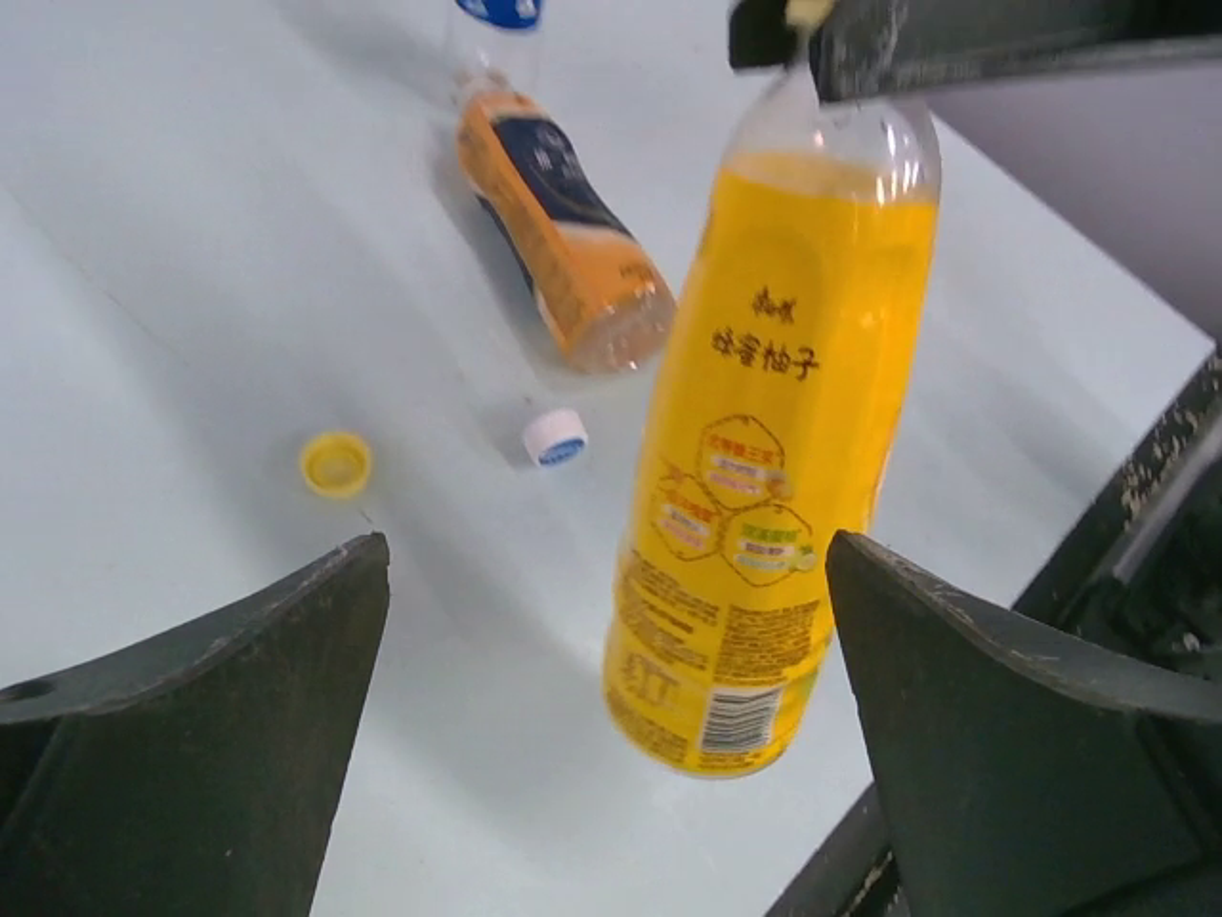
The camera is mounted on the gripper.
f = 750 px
Question: Relative to where the white cap at (554, 438) is, is the yellow bottle at (783, 377) farther from the lens or closer to it?
Answer: Closer

Question: The yellow cap at (337, 459) stays put; to reach it, must the yellow bottle at (783, 377) move farther from the camera or closer to it?
Answer: Farther

Question: Assess: is the yellow cap at (337, 459) too wide for a finger spread of 7 cm?
Answer: No

Question: In the wrist camera image, does the white cap at (554, 438) need to be moved right or left to be at the yellow cap at (337, 459)?
Answer: Left

